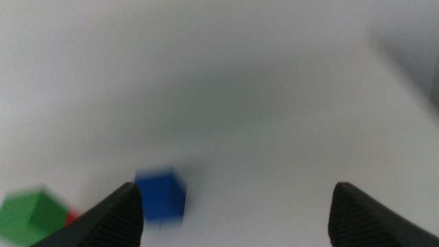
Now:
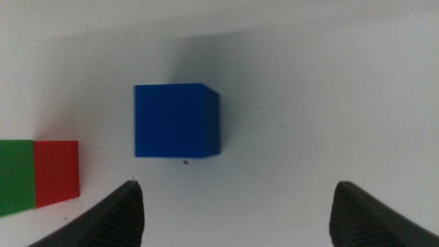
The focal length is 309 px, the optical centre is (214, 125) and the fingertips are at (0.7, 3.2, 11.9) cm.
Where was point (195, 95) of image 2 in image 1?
[167, 182]
